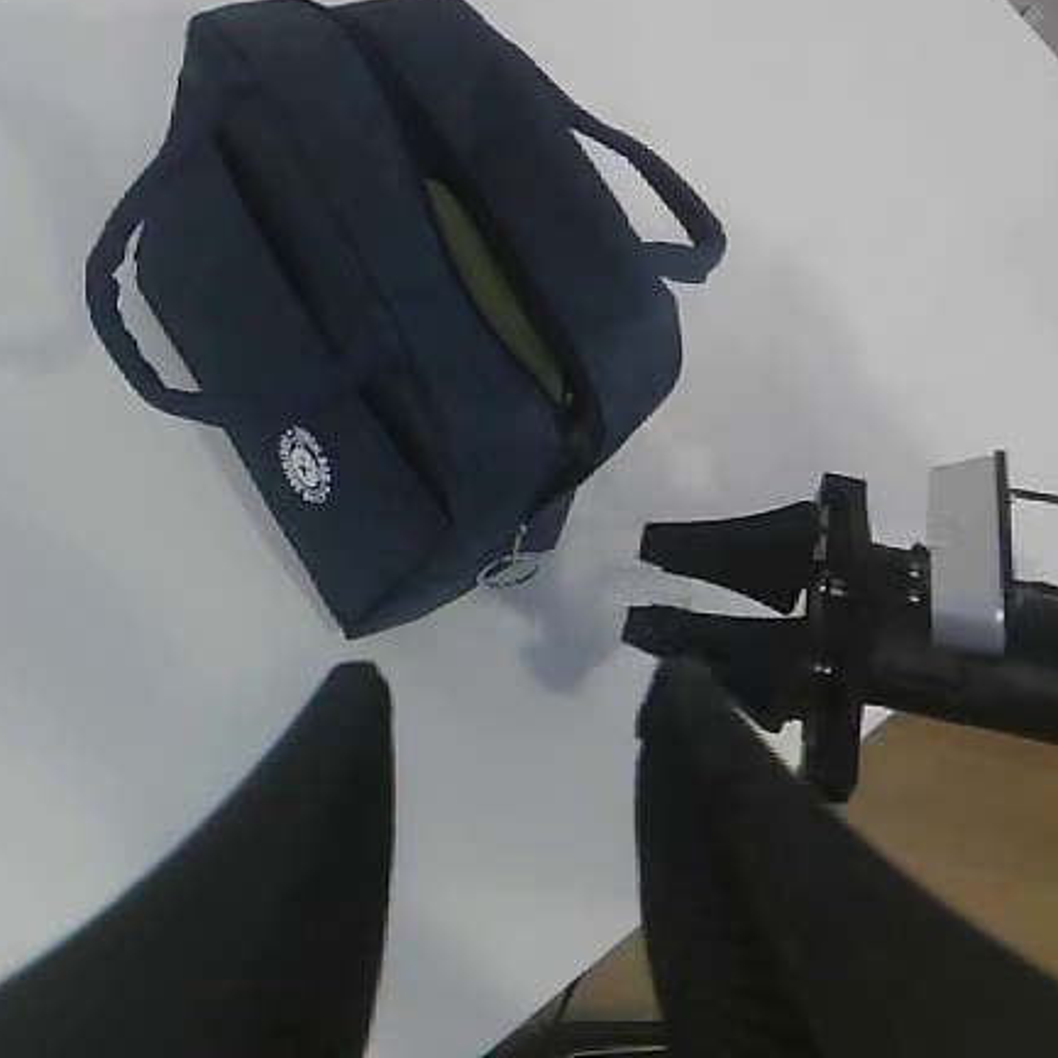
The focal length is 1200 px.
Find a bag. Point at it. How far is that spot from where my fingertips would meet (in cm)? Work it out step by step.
Where the fingertips would meet: at (524, 787), depth ≈ 12.0 cm
Bag: at (411, 301), depth ≈ 44.5 cm
Ahead = object depth - fingertip depth = 44.5 - 12.0 = 32.5 cm
Right of the fingertips ≈ -3.4 cm
Down from the fingertips ≈ -8.4 cm
Straight-line distance = sqrt(ahead^2 + right^2 + down^2) = sqrt(32.5^2 + (-3.4)^2 + (-8.4)^2) = 33.7 cm
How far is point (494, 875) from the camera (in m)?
0.536
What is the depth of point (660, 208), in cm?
72.1
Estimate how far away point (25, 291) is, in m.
0.585
